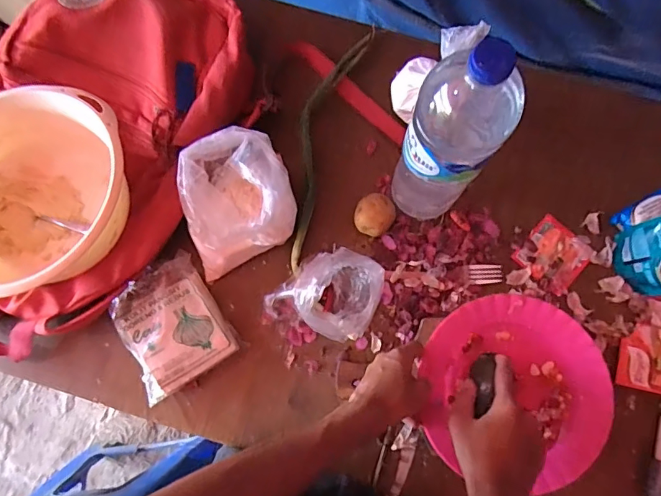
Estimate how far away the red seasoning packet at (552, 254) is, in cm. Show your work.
Edge pixels: (529, 233), (580, 274)
Actual size ~ 8.5 cm
Size in pixels = sqrt((580 - 529)**2 + (274 - 233)**2) = 65 px
Focal length ~ 480 px
Distance from the camera = focal length * actual size / size in pixels = 480 * 8.5 / 65 = 62.8 cm
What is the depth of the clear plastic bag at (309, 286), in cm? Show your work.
Edge pixels: (266, 295), (363, 334)
Actual size ~ 12.4 cm
Size in pixels = sqrt((363 - 266)**2 + (334 - 295)**2) = 105 px
Distance from the camera = focal length * actual size / size in pixels = 480 * 12.4 / 105 = 56.7 cm
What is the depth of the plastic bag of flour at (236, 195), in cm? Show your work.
Edge pixels: (214, 133), (258, 255)
Actual size ~ 15.4 cm
Size in pixels = sqrt((258 - 214)**2 + (255 - 133)**2) = 130 px
Distance from the camera = focal length * actual size / size in pixels = 480 * 15.4 / 130 = 56.9 cm
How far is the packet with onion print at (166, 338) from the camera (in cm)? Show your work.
Edge pixels: (138, 278), (194, 379)
Actual size ~ 14.1 cm
Size in pixels = sqrt((194 - 138)**2 + (379 - 278)**2) = 115 px
Distance from the camera = focal length * actual size / size in pixels = 480 * 14.1 / 115 = 58.9 cm
